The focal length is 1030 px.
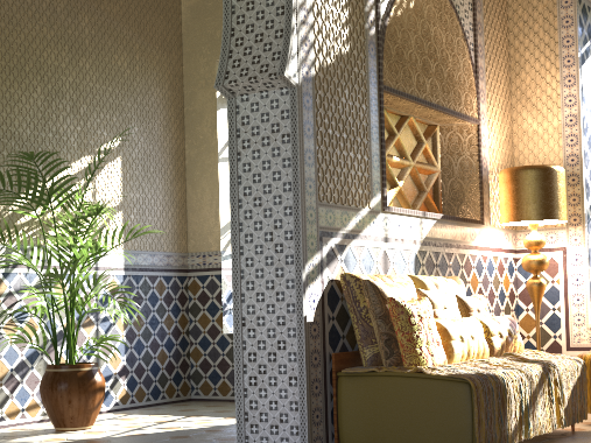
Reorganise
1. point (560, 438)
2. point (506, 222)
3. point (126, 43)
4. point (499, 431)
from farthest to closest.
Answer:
point (126, 43)
point (506, 222)
point (560, 438)
point (499, 431)

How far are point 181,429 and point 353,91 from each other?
4405mm

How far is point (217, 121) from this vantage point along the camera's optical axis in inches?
596

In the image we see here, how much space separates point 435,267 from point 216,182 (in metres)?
5.33

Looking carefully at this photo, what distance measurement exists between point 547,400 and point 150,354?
6.80m

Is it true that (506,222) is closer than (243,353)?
No

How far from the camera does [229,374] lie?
1477 cm

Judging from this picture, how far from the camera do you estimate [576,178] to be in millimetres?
12241

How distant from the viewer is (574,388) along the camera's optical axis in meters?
9.86

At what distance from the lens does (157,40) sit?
49.5ft

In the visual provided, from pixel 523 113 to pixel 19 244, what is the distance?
6199 millimetres

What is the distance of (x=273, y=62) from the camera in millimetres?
8440

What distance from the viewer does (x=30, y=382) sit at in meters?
12.5

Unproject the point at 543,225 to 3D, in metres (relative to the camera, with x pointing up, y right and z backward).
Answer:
(-0.05, 2.99, -12.43)

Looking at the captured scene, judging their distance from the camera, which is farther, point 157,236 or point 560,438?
point 157,236

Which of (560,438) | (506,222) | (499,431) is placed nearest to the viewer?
(499,431)

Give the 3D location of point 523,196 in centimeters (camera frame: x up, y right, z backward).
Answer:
(27, 252, -1139)

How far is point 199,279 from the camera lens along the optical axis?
15145mm

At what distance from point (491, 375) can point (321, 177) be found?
2.16 metres

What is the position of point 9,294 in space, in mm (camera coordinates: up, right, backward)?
(-874, -3417, -12342)

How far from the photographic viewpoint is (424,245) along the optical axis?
10.4 meters

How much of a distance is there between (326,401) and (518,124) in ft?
18.1
